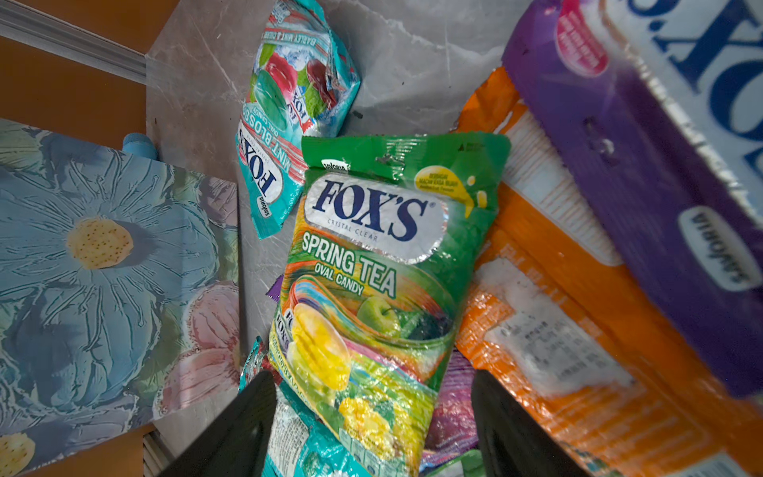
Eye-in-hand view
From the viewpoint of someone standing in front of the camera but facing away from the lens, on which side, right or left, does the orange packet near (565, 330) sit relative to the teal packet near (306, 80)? right
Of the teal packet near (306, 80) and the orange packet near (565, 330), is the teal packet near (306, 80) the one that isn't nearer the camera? yes
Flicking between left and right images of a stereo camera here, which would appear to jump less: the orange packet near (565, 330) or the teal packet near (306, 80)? the teal packet
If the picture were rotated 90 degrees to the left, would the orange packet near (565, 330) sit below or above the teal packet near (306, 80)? above
